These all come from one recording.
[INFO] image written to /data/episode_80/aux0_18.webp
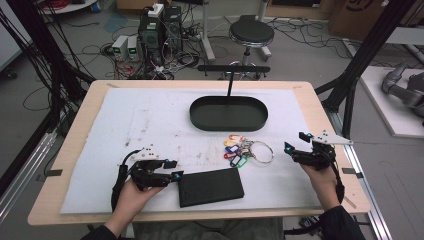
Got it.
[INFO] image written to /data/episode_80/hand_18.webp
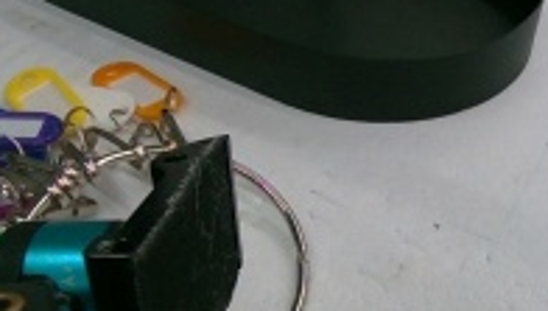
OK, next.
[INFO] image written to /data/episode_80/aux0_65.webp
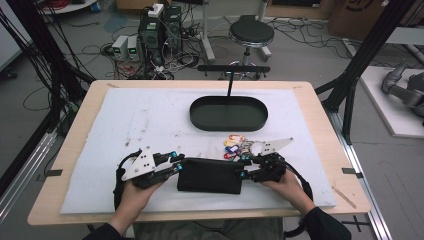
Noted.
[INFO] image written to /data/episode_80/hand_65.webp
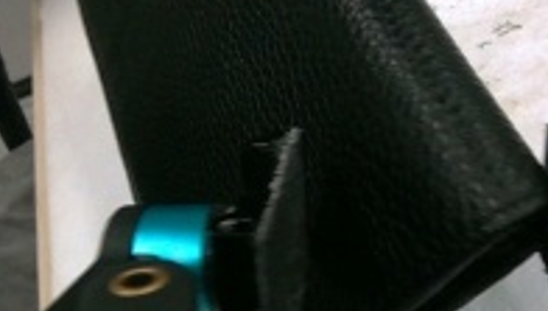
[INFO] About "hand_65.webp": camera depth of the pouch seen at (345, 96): 11.1 cm.
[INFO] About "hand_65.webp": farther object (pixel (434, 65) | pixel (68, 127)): Pixel (68, 127).
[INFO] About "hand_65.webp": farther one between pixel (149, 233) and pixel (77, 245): Pixel (77, 245).
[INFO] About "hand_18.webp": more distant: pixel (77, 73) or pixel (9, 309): Pixel (77, 73).
